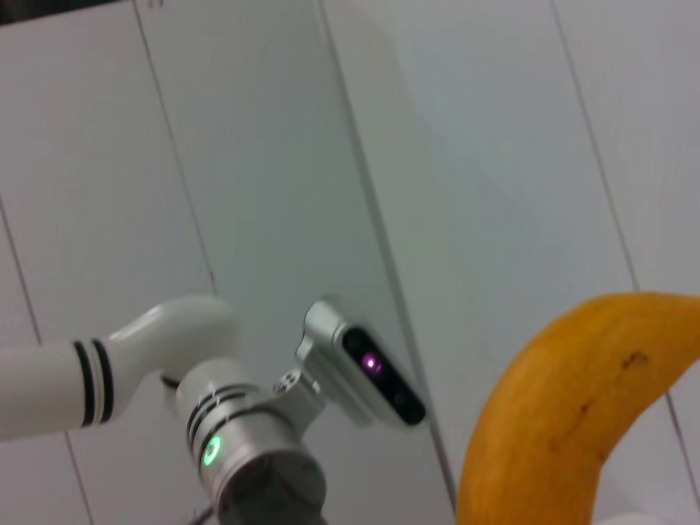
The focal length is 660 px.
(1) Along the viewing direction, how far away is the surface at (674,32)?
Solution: Approximately 0.45 m.
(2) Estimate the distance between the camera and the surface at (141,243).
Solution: Approximately 1.35 m.
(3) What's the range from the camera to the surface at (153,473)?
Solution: Approximately 1.38 m.
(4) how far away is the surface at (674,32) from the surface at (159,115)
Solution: Approximately 1.09 m.
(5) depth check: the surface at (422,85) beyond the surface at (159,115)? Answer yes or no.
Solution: No.
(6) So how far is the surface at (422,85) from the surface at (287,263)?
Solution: Approximately 0.60 m.
